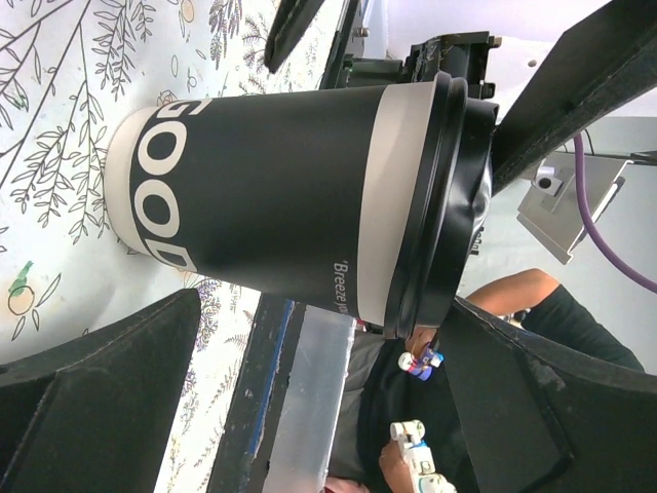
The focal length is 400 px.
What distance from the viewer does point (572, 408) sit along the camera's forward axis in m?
0.068

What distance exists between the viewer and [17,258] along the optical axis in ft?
0.373

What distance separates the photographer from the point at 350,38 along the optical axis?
1.387ft

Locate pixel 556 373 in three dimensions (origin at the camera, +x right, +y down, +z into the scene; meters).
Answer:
(0.044, 0.023, 0.074)

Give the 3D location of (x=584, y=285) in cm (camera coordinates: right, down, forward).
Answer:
(173.9, 22.9, 262.4)

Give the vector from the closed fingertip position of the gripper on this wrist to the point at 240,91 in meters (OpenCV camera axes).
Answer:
(-0.043, -0.107, 0.076)

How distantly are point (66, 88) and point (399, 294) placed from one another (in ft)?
0.382

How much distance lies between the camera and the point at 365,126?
10.9 centimetres

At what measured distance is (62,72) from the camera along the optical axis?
11.8cm

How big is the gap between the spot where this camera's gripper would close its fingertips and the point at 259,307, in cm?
16.1

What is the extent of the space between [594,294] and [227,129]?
3096mm

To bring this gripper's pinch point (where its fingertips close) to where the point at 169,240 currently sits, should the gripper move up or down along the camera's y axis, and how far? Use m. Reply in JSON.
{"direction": "up", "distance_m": 0.021}

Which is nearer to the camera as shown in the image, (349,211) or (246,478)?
(349,211)

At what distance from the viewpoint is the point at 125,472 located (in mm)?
94

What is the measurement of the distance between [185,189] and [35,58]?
5.3 centimetres

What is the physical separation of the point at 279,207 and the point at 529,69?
0.340 meters

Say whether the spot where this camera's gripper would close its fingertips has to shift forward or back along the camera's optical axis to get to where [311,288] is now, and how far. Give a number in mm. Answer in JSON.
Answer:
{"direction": "back", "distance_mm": 25}

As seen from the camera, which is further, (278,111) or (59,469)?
(278,111)

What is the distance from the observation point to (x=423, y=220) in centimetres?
10.2

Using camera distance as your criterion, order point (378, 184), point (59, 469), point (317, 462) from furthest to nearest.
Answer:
point (317, 462), point (378, 184), point (59, 469)

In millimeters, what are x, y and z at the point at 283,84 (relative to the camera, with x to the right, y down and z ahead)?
(-26, -116, 282)

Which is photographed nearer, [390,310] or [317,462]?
[390,310]

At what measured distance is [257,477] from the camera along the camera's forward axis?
0.346m

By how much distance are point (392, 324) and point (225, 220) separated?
0.193 ft

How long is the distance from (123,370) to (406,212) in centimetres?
7.8

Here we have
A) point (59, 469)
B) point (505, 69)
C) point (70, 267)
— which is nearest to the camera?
point (59, 469)

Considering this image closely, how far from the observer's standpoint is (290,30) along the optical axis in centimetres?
11.4
